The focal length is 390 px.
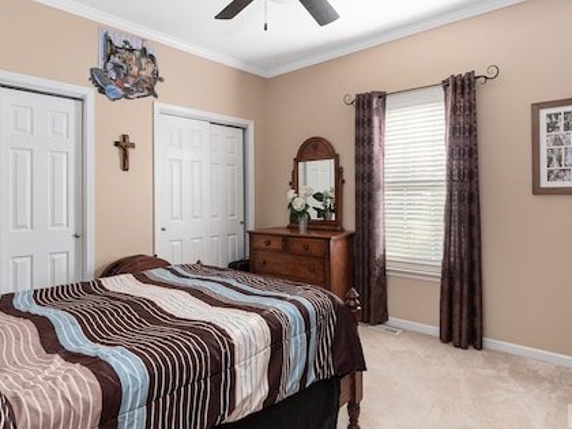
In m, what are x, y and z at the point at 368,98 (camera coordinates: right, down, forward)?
(0.77, -1.10, 3.64)

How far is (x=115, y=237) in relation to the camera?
328 centimetres

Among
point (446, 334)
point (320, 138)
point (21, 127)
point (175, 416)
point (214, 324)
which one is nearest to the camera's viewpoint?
point (175, 416)

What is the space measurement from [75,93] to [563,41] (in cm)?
364

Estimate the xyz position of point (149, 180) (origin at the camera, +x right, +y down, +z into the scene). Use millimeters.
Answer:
(-1261, -318, 3510)

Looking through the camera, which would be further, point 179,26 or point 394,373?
point 179,26

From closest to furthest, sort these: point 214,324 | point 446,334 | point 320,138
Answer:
point 214,324 → point 446,334 → point 320,138

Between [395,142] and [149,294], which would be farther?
[395,142]

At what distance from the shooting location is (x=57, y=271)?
9.88ft

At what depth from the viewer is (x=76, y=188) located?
3092mm

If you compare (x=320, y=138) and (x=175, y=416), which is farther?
(x=320, y=138)

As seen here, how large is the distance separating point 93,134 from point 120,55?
0.74 m

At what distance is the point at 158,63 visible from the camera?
137 inches

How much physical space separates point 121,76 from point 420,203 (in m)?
2.85

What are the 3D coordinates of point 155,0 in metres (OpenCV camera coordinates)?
(-1.00, -1.65, 2.87)

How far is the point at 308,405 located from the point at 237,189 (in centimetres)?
297

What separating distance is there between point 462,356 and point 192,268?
212cm

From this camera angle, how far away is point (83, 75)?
9.85 ft

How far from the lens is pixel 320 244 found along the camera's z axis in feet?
11.7

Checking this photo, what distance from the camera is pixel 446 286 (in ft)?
10.7

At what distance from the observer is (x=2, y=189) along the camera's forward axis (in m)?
2.67

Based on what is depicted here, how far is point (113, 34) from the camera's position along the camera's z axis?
3153 millimetres

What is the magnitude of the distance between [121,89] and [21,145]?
0.92 metres
